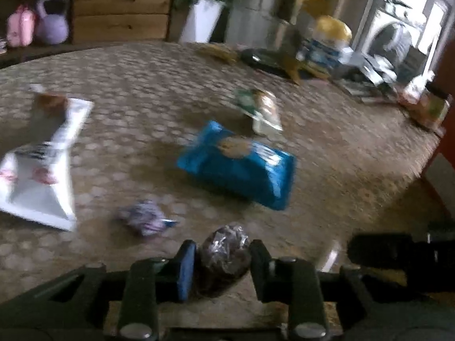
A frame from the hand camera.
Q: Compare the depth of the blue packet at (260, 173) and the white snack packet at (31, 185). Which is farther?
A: blue packet
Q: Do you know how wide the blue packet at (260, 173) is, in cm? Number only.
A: 4.4
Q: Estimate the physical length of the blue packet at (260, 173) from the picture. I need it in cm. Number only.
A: 8.4
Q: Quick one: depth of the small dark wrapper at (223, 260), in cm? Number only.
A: 13.6
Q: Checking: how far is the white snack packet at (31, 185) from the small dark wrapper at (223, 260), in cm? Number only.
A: 13.9
